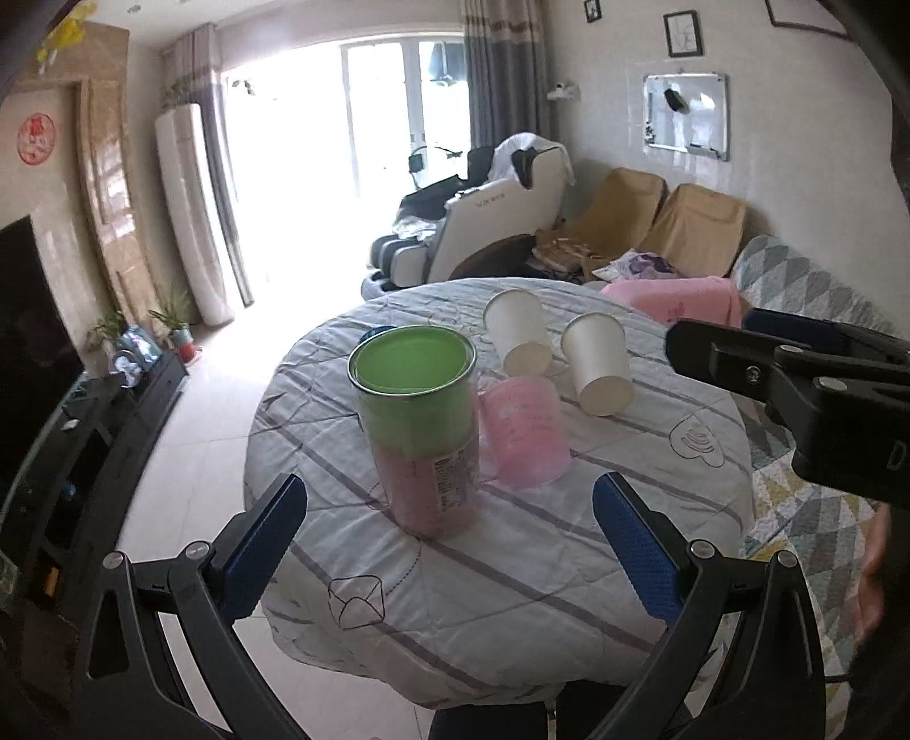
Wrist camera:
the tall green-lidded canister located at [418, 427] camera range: 170 mm
